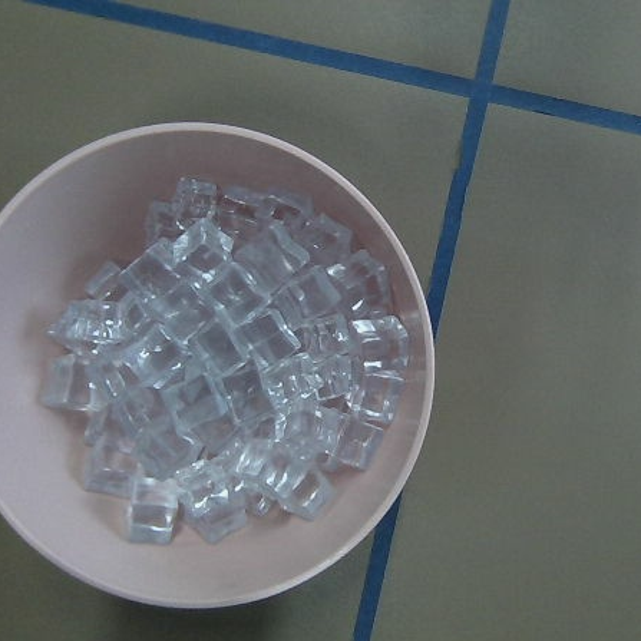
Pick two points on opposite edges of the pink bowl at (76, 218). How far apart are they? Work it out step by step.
True size ≈ 19.9 cm
Edges: (191, 124), (191, 607)
Apparent size = 607 - 124 = 483 px
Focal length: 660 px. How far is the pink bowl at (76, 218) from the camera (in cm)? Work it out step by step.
Depth = focal length × true size / apparent size = 660 × 19.9 / 483 = 27.2 cm
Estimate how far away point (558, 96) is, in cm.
36.7
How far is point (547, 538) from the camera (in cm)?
37.4
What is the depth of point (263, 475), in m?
0.319
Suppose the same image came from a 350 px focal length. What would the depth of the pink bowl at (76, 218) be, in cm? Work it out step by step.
Depth = focal length × true size / apparent size = 350 × 19.9 / 483 = 14.4 cm
